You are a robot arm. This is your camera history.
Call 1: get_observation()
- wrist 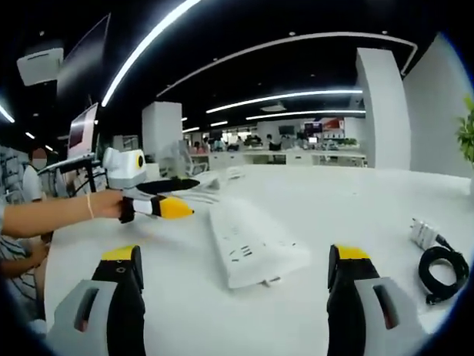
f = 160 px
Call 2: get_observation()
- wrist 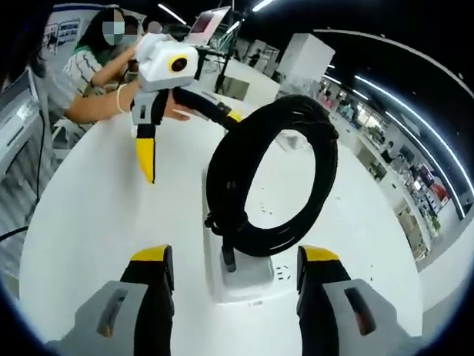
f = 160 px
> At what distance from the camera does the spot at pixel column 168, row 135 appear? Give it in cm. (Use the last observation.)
30.8 cm
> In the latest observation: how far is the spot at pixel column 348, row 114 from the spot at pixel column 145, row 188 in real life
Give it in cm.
485.9 cm
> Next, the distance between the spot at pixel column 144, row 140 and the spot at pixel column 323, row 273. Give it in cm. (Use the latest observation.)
19.6 cm
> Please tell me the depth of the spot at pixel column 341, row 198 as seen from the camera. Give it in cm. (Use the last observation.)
39.8 cm
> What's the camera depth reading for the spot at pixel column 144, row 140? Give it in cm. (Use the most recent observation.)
15.4 cm
